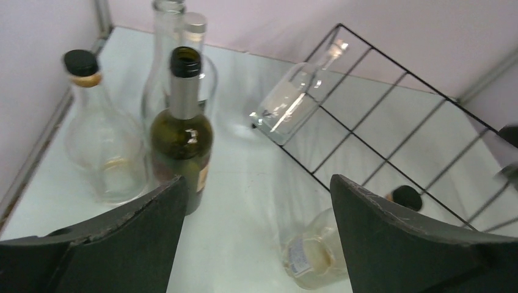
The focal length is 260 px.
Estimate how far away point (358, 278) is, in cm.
10.5
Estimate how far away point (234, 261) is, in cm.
41.3
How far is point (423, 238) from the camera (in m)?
0.063
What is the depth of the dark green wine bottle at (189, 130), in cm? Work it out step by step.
True span ≈ 6.7 cm
Endpoints: (150, 130), (212, 130)
Apparent span = 212 - 150 = 62 px
Depth = focal length * true span / apparent span = 260 * 6.7 / 62 = 28.1 cm
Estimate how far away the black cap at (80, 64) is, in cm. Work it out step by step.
True span ≈ 2.7 cm
Endpoints: (76, 49), (84, 76)
Apparent span = sqrt((84 - 76)^2 + (76 - 49)^2) = 28 px
Depth = focal length * true span / apparent span = 260 * 2.7 / 28 = 25.1 cm
